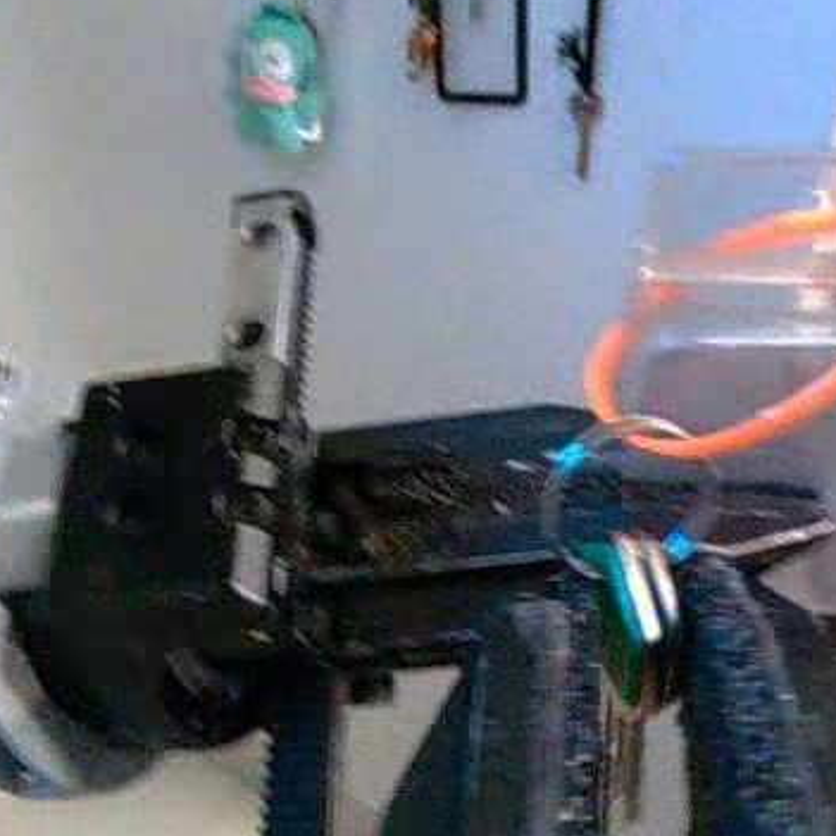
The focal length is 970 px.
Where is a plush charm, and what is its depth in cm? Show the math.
Location: (277, 65)
Edges: (278, 3), (278, 148)
Span in pixels = 148 - 3 = 145 px
True span: about 10.2 cm
Distance from the camera = focal length * true span / span in pixels = 970 * 10.2 / 145 = 68.2 cm
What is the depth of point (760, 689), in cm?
8.3
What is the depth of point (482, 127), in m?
0.65
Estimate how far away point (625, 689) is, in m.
0.10
